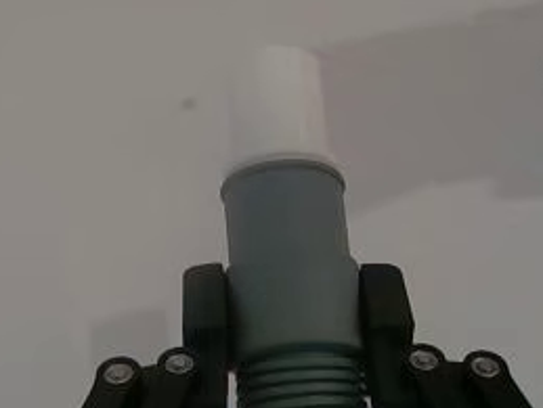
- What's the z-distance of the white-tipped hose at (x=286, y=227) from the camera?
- 16.3 cm.
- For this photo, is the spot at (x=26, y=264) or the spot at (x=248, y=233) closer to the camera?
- The spot at (x=248, y=233).
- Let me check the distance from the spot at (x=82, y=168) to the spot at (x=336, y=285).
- 18.7 cm.
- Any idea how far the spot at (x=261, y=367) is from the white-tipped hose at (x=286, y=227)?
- 2.8 cm.
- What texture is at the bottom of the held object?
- It has horizontal ridges, like a corrugated hose.
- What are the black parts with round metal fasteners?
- They are the fingers of a gripper.
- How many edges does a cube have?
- A cube has twelve edges.
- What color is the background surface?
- Grey
